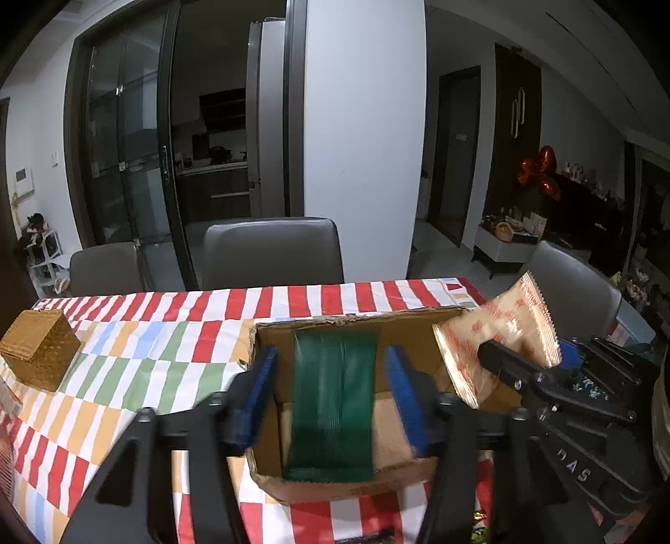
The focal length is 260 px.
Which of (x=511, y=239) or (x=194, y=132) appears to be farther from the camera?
(x=194, y=132)

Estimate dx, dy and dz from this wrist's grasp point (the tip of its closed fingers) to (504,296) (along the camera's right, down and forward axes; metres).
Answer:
(0.116, -0.027, 0.014)

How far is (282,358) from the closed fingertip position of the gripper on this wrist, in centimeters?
14.7

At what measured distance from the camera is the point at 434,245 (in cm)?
270.8

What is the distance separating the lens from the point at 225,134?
9.380ft

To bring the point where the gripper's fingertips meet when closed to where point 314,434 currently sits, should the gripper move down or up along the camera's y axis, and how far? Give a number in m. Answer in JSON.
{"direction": "down", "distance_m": 0.027}

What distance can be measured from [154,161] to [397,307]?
1.49 meters

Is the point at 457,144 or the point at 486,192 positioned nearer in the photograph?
the point at 486,192

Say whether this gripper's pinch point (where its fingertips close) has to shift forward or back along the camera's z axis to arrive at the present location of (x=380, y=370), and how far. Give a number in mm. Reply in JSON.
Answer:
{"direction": "forward", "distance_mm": 171}

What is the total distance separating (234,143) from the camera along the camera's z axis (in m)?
2.93

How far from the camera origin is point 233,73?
87.58 inches

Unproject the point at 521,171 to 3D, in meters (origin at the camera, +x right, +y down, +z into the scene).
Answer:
(1.846, -1.104, 1.814)

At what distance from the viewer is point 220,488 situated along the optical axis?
4.1 cm

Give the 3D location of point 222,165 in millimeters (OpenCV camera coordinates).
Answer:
(-1366, -1488, 2765)

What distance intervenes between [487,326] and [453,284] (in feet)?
1.66

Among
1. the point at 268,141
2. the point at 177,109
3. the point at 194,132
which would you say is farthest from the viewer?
the point at 194,132

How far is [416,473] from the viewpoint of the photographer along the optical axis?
0.16 meters

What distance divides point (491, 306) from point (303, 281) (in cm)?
56.2

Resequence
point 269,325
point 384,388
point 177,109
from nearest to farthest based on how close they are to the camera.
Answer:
1. point 269,325
2. point 384,388
3. point 177,109

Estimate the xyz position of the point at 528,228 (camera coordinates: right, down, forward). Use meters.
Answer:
(1.991, -0.571, 2.010)

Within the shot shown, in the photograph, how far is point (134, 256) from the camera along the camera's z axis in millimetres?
553

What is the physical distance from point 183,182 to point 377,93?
2.87 m

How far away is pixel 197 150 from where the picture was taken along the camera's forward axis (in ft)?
9.58

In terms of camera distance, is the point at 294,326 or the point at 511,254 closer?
the point at 294,326

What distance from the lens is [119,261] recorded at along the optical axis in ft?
1.80

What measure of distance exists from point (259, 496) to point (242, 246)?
0.58 m

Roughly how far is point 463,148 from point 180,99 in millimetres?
3656
